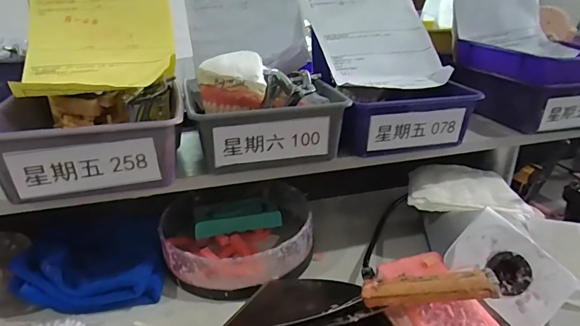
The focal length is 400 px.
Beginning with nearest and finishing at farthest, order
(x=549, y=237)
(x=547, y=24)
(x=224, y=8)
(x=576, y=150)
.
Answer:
(x=549, y=237) < (x=224, y=8) < (x=576, y=150) < (x=547, y=24)

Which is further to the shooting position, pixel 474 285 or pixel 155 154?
pixel 155 154

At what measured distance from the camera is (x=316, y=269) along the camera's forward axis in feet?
1.563

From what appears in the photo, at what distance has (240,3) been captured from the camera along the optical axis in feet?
1.683

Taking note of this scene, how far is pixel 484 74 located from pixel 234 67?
1.255 feet

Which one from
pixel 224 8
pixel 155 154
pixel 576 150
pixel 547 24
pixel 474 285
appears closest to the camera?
pixel 474 285

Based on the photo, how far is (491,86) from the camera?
0.559 meters

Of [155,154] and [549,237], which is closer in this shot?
[155,154]

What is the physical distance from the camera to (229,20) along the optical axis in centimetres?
51.1

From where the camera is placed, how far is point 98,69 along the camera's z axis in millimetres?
421

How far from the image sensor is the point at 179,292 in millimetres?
437

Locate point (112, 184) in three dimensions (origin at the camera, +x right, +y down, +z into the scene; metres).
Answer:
(-0.156, 0.019, 0.348)

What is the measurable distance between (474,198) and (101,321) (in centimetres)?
42.4

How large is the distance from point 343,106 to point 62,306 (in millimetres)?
344

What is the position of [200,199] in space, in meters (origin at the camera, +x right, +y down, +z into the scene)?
(-0.127, 0.051, 0.559)

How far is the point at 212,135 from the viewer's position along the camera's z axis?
0.367 m

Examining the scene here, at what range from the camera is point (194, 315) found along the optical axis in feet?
1.340

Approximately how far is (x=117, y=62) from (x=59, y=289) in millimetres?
244

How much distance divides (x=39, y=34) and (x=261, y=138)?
285 millimetres

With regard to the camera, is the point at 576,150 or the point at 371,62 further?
the point at 576,150

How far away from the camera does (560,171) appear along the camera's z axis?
2.469 ft

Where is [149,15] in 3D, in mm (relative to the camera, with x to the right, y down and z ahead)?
(-170, -179, 478)

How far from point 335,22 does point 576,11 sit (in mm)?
1267
